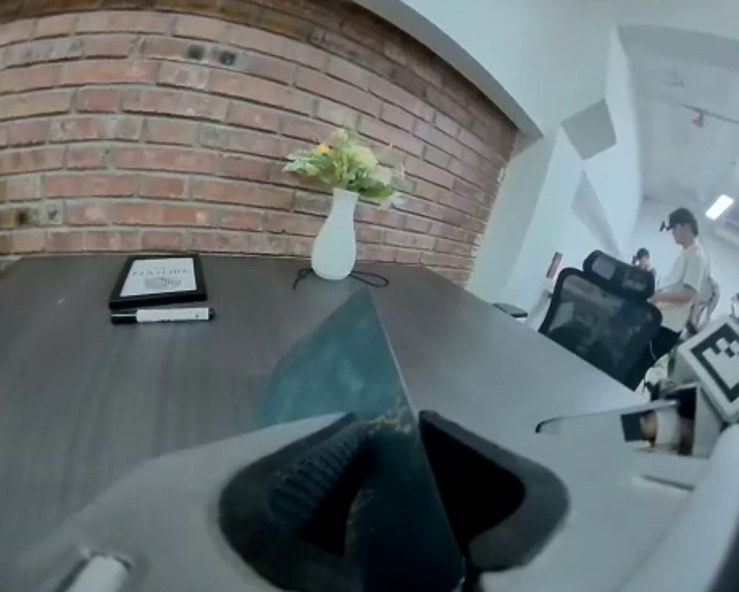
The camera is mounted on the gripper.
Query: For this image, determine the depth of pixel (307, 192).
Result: around 0.595 m
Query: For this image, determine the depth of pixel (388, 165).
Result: around 0.664 m
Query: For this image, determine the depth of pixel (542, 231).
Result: around 0.918 m
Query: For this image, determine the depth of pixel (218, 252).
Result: around 0.547 m
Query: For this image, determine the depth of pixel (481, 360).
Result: around 0.380 m
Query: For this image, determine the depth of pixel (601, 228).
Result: around 1.701 m
